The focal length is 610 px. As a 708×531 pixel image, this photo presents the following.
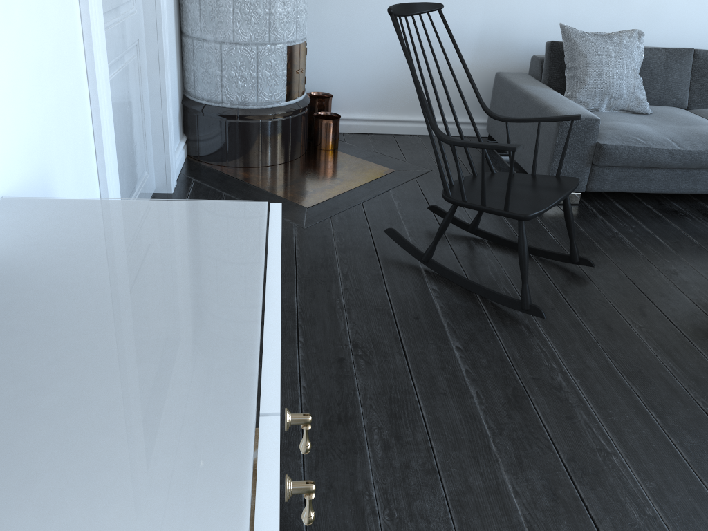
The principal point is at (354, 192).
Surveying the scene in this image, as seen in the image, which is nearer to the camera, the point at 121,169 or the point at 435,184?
the point at 121,169

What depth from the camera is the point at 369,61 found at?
156 inches

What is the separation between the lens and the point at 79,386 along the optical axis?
8.76 meters

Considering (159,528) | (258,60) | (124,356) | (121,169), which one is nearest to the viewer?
(121,169)

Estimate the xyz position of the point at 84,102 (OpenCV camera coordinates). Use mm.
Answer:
(-767, -256, 1730)

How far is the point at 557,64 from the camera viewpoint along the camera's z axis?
3.69 m

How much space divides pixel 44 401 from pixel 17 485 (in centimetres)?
109

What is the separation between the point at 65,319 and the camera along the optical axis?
9122mm

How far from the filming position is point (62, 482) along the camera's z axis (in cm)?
805

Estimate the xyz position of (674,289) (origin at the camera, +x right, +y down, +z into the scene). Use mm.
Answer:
(1308, 394, 2485)

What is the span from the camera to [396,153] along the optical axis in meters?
3.79

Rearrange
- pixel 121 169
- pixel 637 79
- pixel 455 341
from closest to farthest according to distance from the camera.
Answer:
pixel 455 341, pixel 121 169, pixel 637 79

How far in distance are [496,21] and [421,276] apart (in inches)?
85.5

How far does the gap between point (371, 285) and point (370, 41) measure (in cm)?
204

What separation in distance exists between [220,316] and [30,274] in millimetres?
2902

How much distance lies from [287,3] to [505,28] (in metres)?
1.55

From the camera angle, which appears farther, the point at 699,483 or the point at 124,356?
the point at 124,356

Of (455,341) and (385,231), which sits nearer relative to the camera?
(455,341)

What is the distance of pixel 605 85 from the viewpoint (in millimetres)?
3423

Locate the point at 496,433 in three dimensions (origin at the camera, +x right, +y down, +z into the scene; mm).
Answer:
(398, 672, 1697)

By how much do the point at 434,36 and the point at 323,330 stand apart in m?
2.45

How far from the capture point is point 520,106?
350 cm

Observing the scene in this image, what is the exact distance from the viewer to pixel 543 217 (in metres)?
3.05
